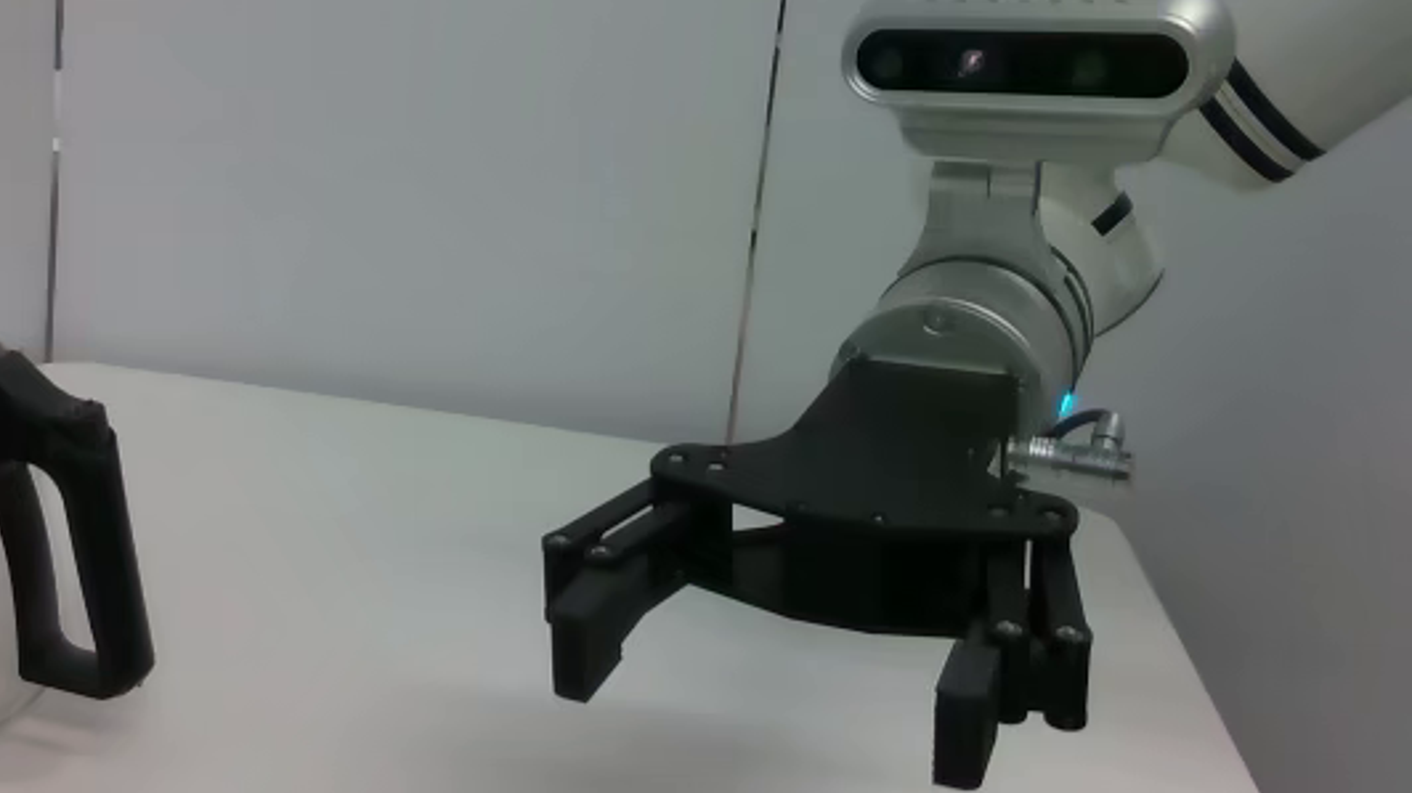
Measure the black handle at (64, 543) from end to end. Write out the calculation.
Real size: about 10.9 cm
Edges: (16, 352), (103, 697)
Apparent size = sqrt((103 - 16)^2 + (697 - 352)^2) = 356 px
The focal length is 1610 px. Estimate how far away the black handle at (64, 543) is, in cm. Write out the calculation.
Depth = focal length * real size / apparent size = 1610 * 10.9 / 356 = 49.3 cm
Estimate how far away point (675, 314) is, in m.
0.86
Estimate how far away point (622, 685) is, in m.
0.58
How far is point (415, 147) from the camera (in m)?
0.87
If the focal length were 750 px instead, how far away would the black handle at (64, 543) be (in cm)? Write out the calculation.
Depth = focal length * real size / apparent size = 750 * 10.9 / 356 = 23.0 cm
